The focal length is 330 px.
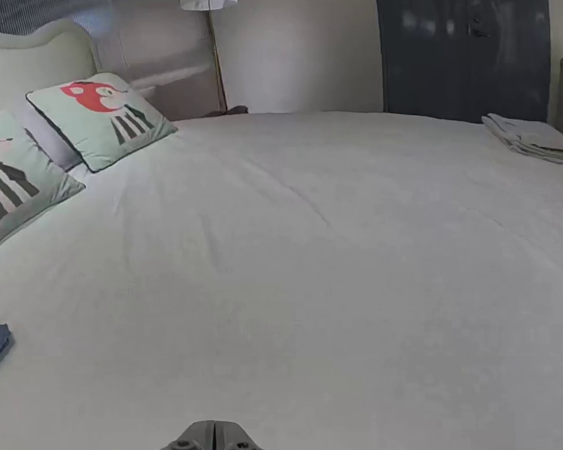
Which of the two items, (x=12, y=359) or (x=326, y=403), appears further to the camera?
(x=12, y=359)

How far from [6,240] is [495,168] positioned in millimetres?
1112

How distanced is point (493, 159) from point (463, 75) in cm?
208.4

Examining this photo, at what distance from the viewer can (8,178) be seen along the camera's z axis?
576 millimetres

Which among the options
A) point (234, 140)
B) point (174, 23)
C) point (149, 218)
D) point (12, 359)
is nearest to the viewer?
point (12, 359)

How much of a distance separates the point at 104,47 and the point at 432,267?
6.164 ft

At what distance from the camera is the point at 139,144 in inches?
39.98

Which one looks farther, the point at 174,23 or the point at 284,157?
the point at 174,23

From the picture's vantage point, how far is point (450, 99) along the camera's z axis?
2371mm

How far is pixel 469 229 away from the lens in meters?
0.431

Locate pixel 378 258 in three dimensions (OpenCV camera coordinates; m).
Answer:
(0.119, 0.037, 0.386)

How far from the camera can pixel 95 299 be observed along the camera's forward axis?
0.353 meters

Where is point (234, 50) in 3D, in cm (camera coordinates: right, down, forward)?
(-34.2, -153.2, 258.7)

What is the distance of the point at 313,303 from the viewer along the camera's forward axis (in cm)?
32.7

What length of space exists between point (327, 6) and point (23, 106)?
7.534 feet

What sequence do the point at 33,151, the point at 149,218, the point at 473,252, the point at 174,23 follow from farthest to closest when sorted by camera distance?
1. the point at 174,23
2. the point at 33,151
3. the point at 149,218
4. the point at 473,252

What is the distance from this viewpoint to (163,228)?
497 millimetres

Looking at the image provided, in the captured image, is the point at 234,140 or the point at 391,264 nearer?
the point at 391,264

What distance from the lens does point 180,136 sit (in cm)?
109.4

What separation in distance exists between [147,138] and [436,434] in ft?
3.694

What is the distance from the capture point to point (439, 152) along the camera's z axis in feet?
2.417

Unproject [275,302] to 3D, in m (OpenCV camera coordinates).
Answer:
(-0.005, 0.080, 0.332)

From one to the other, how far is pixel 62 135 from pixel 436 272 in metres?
1.086
